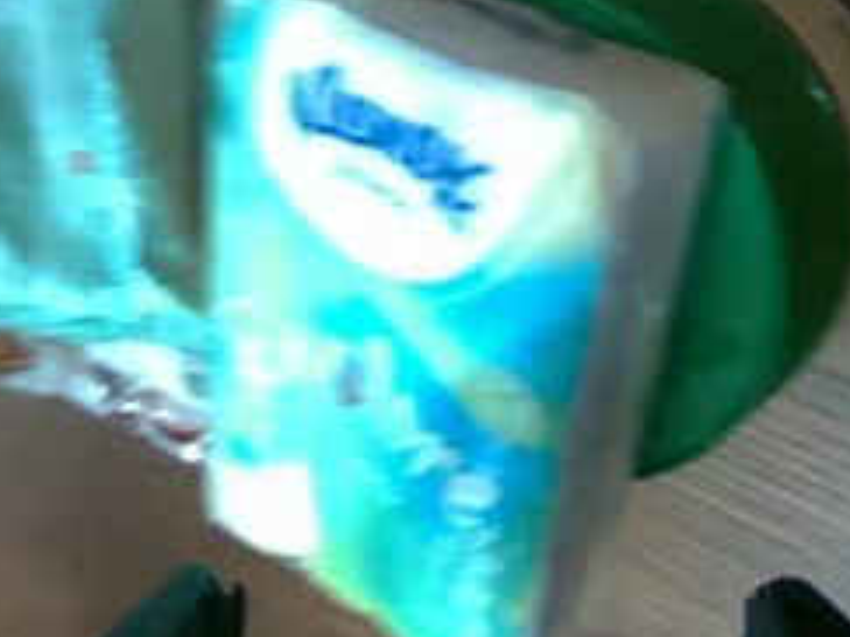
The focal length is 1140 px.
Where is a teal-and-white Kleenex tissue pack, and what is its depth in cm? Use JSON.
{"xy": [456, 152], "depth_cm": 10.9}
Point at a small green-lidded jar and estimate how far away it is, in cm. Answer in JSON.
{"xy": [785, 5], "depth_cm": 14.3}
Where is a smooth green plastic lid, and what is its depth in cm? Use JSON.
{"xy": [652, 5], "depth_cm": 12.9}
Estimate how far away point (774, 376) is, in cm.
13.3
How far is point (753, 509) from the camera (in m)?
0.238
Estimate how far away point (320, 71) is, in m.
0.119
